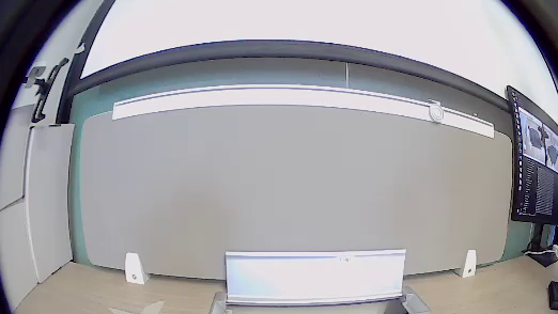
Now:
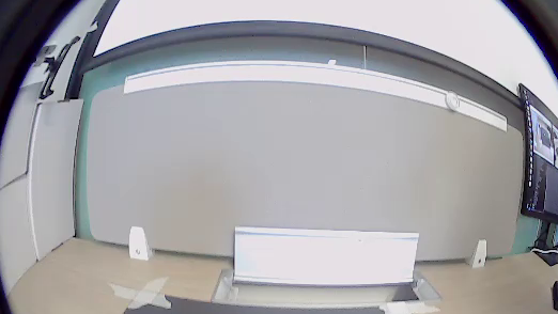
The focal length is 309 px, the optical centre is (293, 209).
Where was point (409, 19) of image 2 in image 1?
[392, 31]
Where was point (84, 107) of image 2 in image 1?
[75, 132]
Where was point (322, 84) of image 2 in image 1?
[304, 107]
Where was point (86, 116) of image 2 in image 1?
[77, 142]
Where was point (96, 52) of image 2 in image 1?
[83, 74]
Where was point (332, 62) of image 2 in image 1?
[315, 82]
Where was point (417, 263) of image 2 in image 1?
[405, 277]
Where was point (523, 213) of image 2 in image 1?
[513, 218]
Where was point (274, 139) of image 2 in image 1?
[259, 164]
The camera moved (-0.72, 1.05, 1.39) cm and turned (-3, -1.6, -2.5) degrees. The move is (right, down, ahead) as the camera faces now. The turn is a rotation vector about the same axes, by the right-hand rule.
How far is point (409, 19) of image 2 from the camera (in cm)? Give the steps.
Same point in image 1: (392, 31)
Lens distortion: too large to triangulate
Estimated depth ≈ 46.2 cm
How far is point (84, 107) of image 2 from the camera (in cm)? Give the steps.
Same point in image 1: (75, 132)
Lens distortion: too large to triangulate
Estimated depth ≈ 48.8 cm
